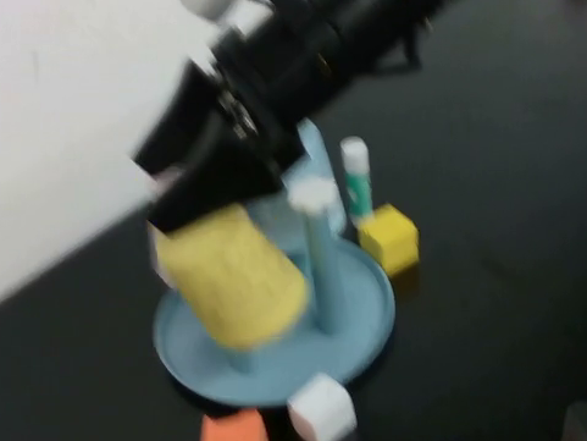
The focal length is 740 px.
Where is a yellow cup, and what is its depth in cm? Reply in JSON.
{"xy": [242, 286], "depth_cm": 48.1}
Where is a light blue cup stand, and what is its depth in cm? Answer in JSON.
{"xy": [339, 335], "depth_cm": 60.4}
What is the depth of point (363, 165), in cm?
67.6
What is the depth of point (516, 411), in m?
0.53
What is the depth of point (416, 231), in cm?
70.7
